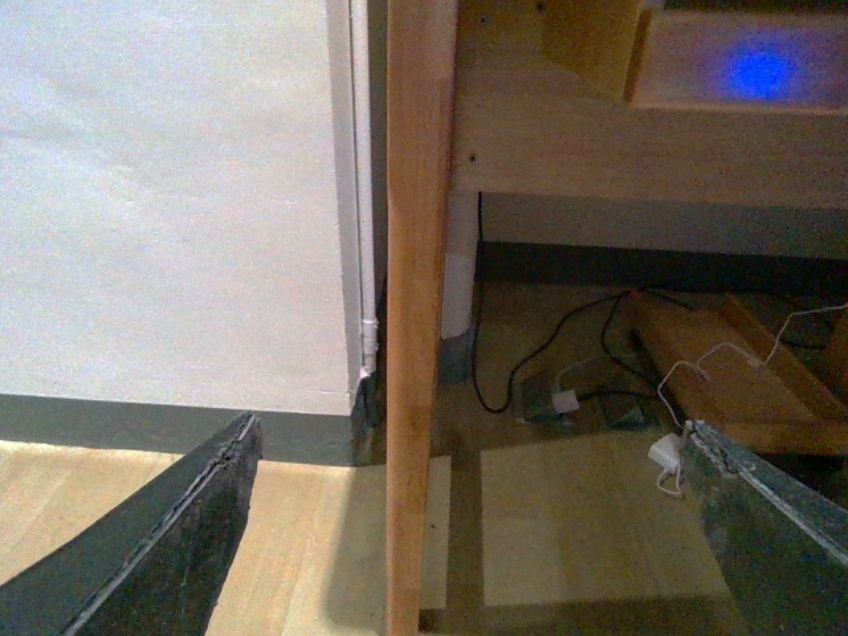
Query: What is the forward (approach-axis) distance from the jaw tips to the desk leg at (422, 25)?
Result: About 24.7 centimetres.
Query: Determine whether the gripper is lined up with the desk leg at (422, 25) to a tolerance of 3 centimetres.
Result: No.
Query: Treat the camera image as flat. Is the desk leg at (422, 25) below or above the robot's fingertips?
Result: Above.
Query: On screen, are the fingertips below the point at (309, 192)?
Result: Yes.
